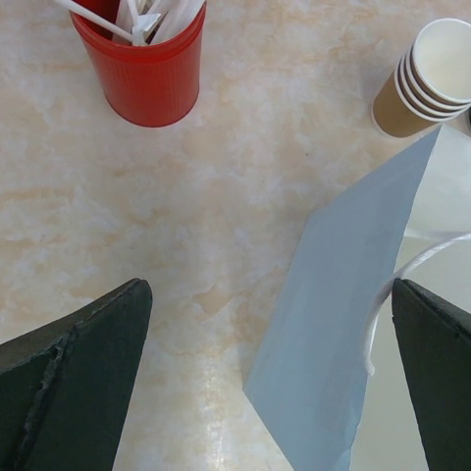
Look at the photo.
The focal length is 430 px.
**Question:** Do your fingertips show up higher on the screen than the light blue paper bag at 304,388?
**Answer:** yes

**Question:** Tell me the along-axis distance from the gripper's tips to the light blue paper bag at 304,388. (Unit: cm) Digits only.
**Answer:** 1.9

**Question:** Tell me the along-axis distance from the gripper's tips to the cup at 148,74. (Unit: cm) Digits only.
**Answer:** 25.6

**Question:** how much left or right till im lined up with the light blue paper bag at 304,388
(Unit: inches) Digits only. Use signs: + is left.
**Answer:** -0.9

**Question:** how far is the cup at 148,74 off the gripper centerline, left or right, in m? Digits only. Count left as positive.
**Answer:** +0.104

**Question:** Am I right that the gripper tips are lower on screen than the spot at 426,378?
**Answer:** no

